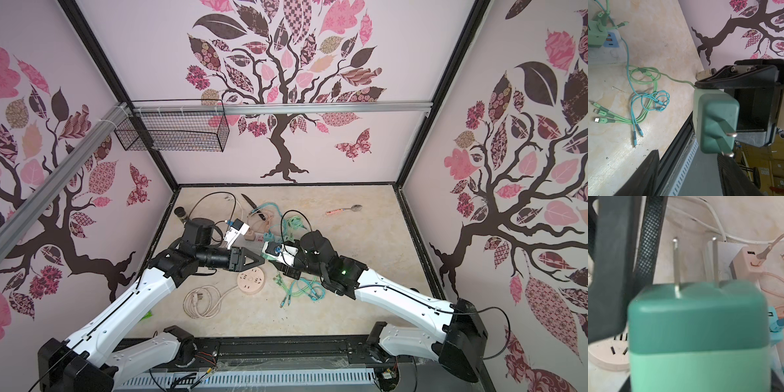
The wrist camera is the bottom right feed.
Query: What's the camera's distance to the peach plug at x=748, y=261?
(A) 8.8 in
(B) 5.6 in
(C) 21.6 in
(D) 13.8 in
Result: (D) 13.8 in
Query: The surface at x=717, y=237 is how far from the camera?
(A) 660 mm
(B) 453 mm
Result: (B) 453 mm
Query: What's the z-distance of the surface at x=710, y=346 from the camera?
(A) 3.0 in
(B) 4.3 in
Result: (A) 3.0 in
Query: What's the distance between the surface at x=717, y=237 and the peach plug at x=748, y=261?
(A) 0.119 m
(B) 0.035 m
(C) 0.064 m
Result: (A) 0.119 m
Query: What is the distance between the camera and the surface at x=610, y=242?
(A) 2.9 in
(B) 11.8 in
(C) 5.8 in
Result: (A) 2.9 in
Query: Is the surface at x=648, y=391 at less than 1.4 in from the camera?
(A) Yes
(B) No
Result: (B) No
